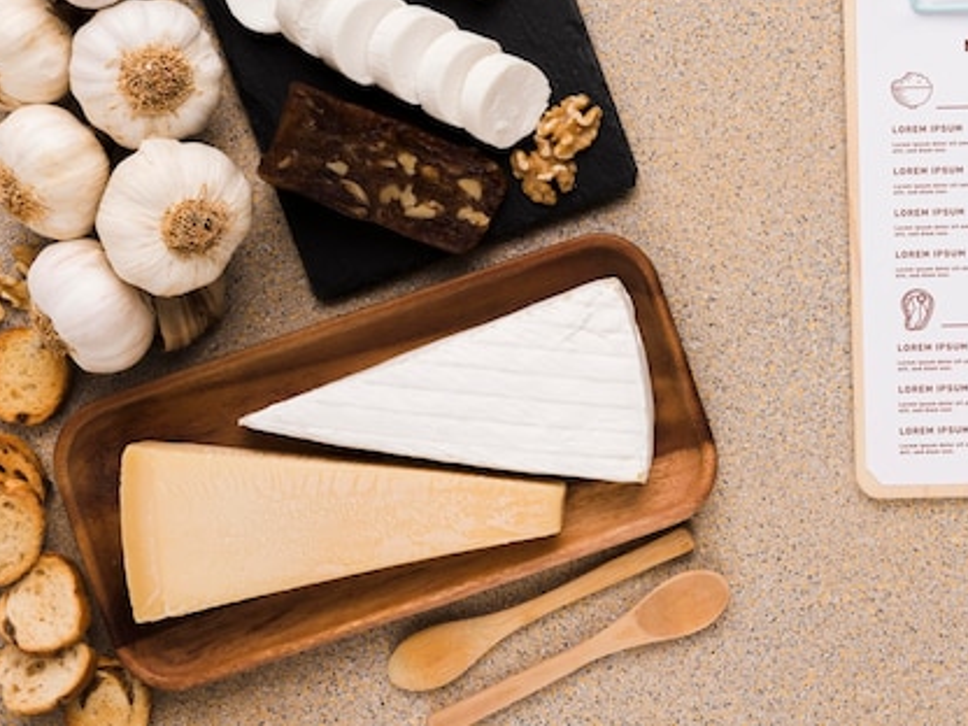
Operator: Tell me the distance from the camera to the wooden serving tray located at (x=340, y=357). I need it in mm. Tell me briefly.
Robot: Roughly 697 millimeters.
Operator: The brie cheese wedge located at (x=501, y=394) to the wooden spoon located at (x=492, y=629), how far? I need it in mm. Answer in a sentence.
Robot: They're about 101 millimeters apart.
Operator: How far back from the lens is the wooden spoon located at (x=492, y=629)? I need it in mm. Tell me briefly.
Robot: Roughly 701 millimeters.
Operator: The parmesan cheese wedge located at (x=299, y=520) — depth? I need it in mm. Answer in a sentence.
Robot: It's roughly 669 millimeters from the lens.
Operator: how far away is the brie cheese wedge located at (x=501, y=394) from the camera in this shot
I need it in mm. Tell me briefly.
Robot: 674 millimeters, roughly.
